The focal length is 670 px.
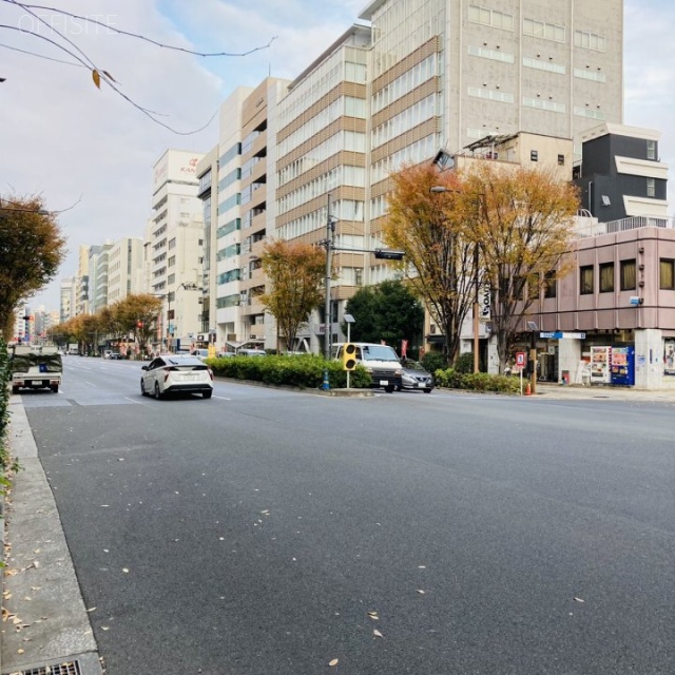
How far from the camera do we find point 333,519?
6.20 metres

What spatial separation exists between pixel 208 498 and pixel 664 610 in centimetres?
459

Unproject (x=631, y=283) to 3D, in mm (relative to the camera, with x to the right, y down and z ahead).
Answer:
(15757, -2914, 35719)

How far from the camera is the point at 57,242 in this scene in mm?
35188

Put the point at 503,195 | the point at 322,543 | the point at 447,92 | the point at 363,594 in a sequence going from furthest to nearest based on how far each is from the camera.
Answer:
the point at 447,92 > the point at 503,195 > the point at 322,543 > the point at 363,594

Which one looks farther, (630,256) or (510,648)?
(630,256)

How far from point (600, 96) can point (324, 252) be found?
102ft

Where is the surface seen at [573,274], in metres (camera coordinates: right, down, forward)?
(14.15, -3.77, 39.97)

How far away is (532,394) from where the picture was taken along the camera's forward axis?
29.9 metres

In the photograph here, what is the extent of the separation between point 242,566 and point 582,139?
61908 mm

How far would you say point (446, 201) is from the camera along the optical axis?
32.6 metres

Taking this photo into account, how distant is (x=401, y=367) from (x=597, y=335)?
1473cm

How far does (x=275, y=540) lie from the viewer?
219 inches

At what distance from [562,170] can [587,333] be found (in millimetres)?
21102

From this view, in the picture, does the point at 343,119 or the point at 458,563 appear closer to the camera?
the point at 458,563

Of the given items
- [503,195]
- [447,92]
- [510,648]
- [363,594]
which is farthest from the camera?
[447,92]

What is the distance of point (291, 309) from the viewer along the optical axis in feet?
175

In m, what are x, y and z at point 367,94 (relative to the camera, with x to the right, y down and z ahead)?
(2.80, -22.65, 62.03)

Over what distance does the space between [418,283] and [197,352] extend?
37218 millimetres

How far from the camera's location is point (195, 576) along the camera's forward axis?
4734 mm

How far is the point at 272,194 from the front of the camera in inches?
3078

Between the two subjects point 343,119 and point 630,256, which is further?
point 343,119

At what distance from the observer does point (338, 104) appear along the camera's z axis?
202 ft
